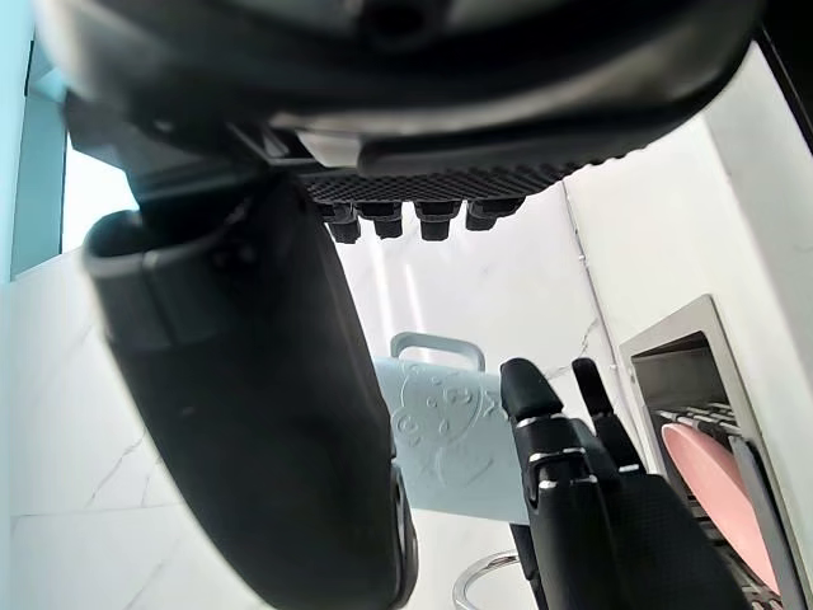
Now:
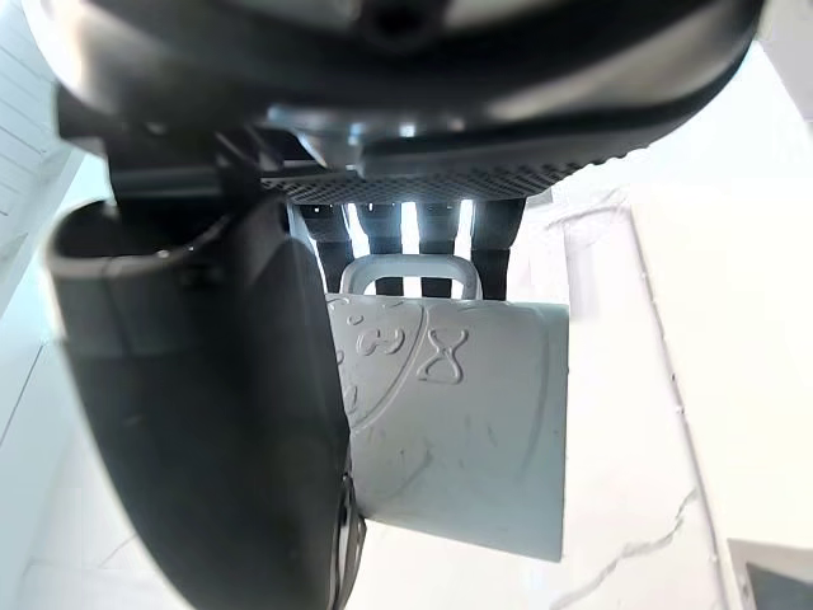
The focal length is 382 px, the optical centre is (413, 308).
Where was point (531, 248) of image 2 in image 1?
hidden
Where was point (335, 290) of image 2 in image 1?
hidden
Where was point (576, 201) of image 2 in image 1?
hidden
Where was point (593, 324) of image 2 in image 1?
hidden
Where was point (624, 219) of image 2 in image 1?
hidden
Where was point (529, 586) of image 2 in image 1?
hidden
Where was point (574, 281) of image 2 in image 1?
hidden
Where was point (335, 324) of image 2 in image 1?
hidden
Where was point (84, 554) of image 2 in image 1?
[68, 498]
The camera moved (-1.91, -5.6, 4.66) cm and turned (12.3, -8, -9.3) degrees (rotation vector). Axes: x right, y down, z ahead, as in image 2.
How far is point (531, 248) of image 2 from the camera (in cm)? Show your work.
Same point in image 1: hidden, so can't triangulate
Depth by eye ≈ 88.5 cm
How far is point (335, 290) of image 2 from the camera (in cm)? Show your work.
Same point in image 1: hidden, so can't triangulate
Depth by eye ≈ 13.0 cm
